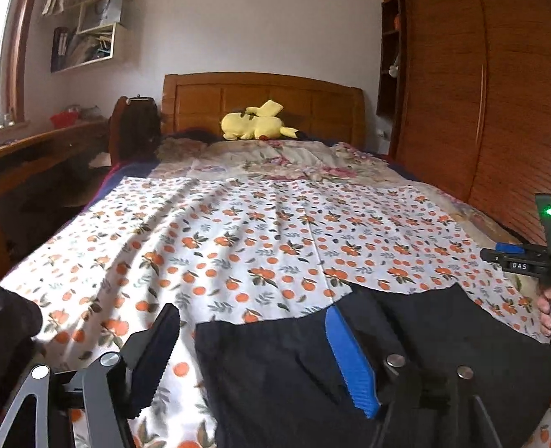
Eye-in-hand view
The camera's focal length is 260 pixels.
(1) Give me the range from the camera to the surface at (448, 358).
Solution: Approximately 26.8 cm.
(2) So how far away from us is the surface at (112, 193) in this picture?
Solution: Roughly 78.9 cm.
(3) Camera-wise, the surface at (307, 388) or the surface at (58, 278), which is closer?
Solution: The surface at (307, 388) is closer.
(4) Could you work out the distance between the surface at (448, 358) and the surface at (294, 345)?
Solution: Somewhere around 23.1 cm.
(5) What's the z-distance of the surface at (287, 129) from the camera?
Solution: Close to 152.9 cm.
(6) Check whether the distance from the camera to the surface at (116, 259) exceeds 89 cm.
Solution: no
